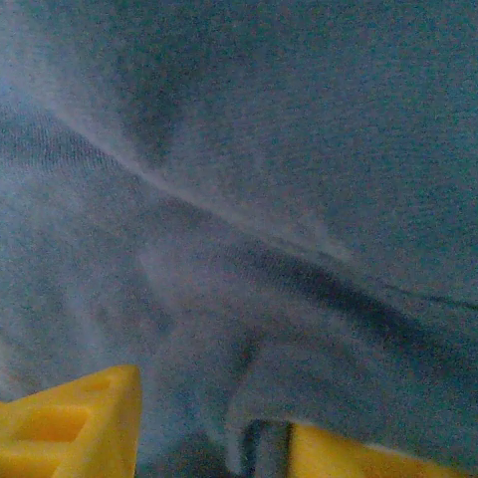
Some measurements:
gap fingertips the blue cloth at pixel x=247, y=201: 5 centimetres
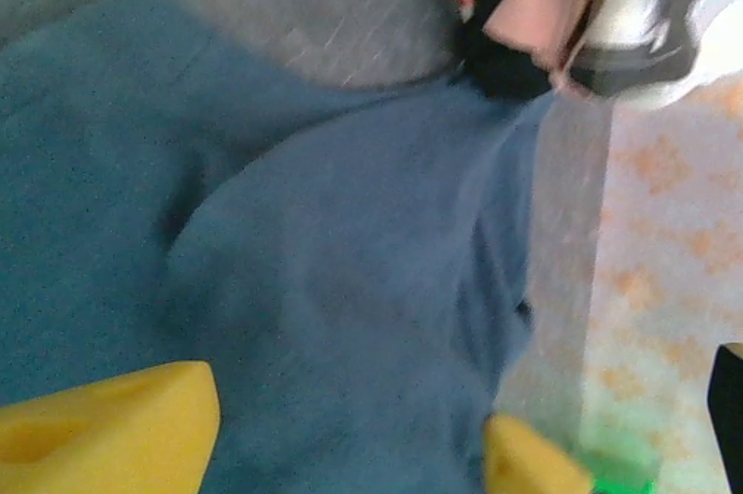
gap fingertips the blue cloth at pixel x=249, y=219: 9 centimetres
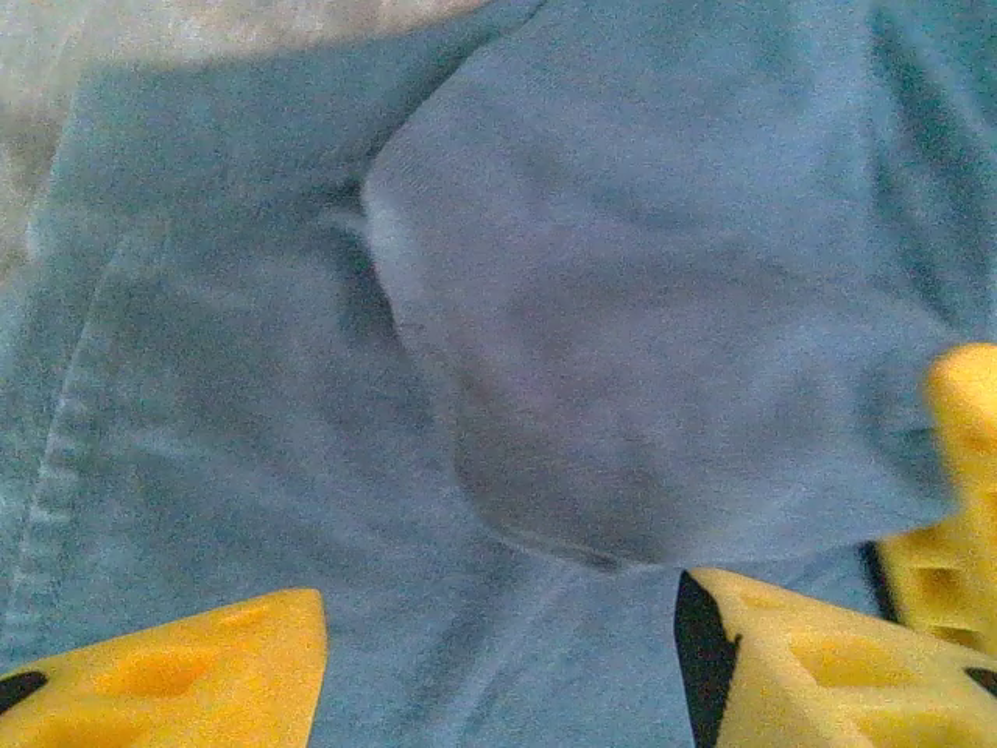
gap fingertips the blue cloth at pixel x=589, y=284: 9 centimetres
